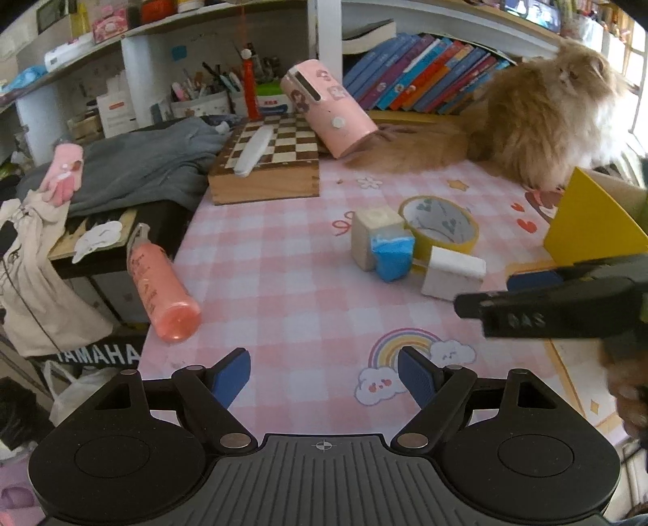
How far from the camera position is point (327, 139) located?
1.416ft

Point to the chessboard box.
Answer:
(265, 170)

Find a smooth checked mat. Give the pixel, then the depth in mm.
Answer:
[308, 291], 273 mm

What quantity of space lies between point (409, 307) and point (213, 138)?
390 mm

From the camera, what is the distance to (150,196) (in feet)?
1.148

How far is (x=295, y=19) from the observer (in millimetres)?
533

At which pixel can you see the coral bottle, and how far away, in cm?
(162, 287), 22.6 cm

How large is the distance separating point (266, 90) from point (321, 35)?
7.26 inches

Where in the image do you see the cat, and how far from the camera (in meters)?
(542, 113), 0.341 meters

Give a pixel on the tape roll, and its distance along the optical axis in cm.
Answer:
[439, 226], 33.0 cm

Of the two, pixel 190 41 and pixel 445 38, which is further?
pixel 190 41

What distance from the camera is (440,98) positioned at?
1.808 ft

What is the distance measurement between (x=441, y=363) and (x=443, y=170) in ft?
1.170

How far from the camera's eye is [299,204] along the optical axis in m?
0.375

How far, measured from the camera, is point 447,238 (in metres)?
0.326

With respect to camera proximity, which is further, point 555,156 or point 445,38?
point 445,38

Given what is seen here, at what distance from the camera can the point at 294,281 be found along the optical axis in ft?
0.930

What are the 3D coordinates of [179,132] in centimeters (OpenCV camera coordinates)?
(-23.5, -23.5, 40.3)

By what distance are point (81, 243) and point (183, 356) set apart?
26.1 cm

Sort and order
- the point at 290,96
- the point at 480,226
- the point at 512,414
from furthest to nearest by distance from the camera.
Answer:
the point at 290,96 → the point at 480,226 → the point at 512,414

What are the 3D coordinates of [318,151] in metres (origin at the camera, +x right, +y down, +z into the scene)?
(-0.011, -0.208, 0.463)

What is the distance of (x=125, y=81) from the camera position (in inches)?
18.36
